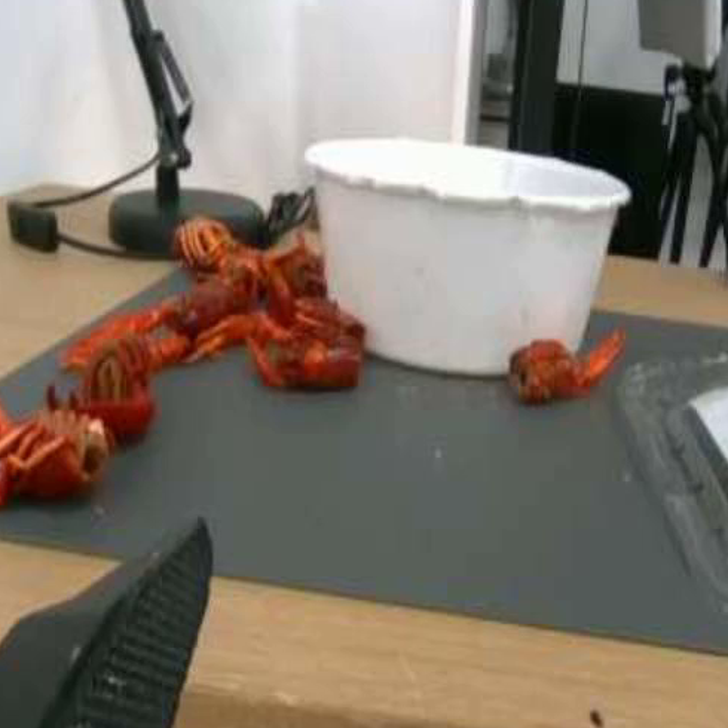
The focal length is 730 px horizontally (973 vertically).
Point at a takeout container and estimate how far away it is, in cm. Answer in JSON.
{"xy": [464, 250], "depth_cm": 42.7}
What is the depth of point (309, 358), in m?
0.418
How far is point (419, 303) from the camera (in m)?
0.445
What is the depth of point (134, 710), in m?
0.093
